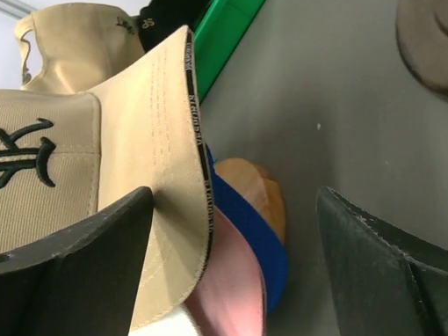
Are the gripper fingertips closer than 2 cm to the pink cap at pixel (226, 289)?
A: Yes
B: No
B
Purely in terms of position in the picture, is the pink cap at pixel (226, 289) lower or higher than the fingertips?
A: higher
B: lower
B
